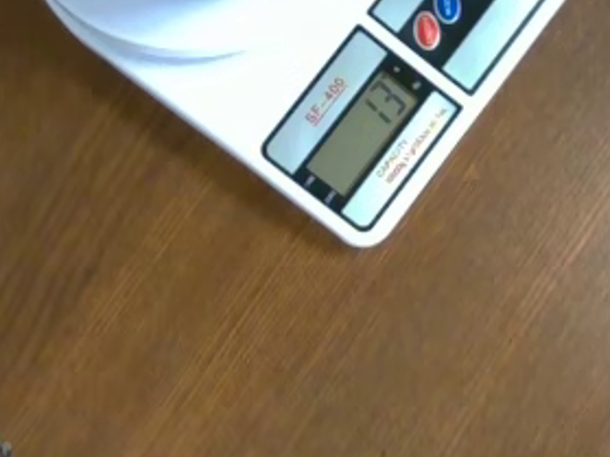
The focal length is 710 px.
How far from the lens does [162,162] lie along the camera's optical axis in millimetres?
314

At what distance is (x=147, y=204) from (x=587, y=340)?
19.7 cm

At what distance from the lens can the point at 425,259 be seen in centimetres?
30.2

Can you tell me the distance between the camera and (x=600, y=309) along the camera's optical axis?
295 mm

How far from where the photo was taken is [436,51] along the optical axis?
11.62 inches

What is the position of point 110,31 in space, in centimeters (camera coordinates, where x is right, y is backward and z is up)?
(-7.5, -28.2, 7.6)

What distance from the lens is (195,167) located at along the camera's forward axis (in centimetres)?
31.2

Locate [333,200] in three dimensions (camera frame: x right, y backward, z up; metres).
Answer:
(0.012, -0.290, 0.011)

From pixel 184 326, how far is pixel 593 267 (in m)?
0.177

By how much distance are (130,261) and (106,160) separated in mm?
45

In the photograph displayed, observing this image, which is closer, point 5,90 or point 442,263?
point 442,263

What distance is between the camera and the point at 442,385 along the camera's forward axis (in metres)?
0.295

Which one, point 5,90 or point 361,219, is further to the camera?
point 5,90

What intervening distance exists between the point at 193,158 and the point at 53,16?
91 millimetres

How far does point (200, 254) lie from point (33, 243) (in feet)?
0.235

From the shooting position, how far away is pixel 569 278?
0.976 feet

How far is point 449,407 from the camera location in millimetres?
293

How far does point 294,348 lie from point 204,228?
6.4 cm

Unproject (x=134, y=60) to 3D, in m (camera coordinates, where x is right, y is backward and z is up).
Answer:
(-0.069, -0.295, 0.068)

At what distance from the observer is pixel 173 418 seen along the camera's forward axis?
0.981 ft
